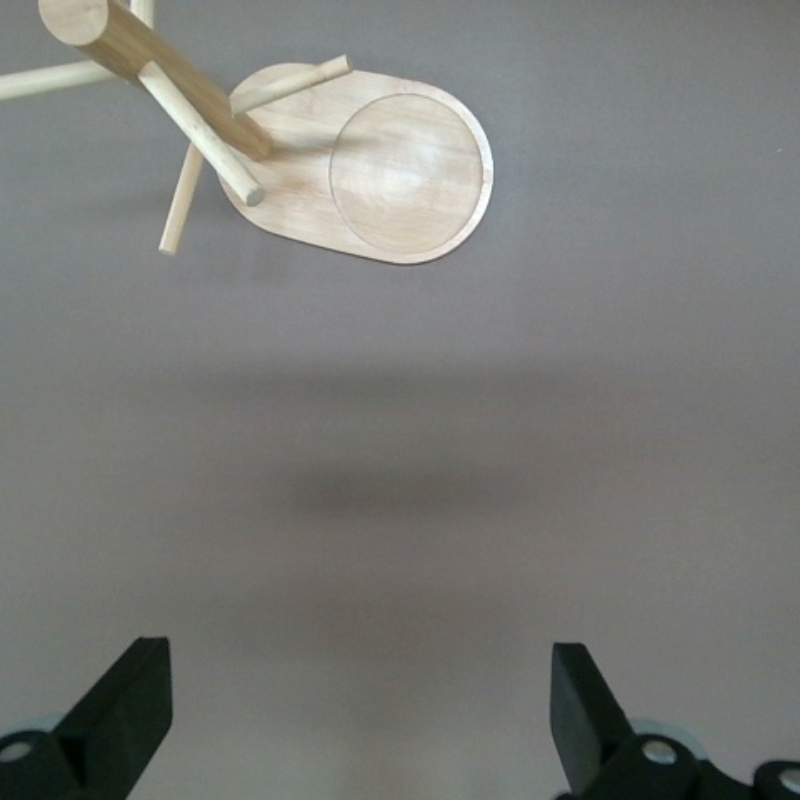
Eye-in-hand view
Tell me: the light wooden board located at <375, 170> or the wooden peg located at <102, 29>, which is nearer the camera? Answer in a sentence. In this photo, of the light wooden board located at <375, 170> and the wooden peg located at <102, 29>, the one closer to the camera is the wooden peg.
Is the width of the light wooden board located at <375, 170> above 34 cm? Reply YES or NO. NO
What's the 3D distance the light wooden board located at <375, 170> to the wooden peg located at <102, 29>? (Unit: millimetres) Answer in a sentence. The real-world distance between the light wooden board located at <375, 170> and the wooden peg located at <102, 29> is approximately 296 mm.
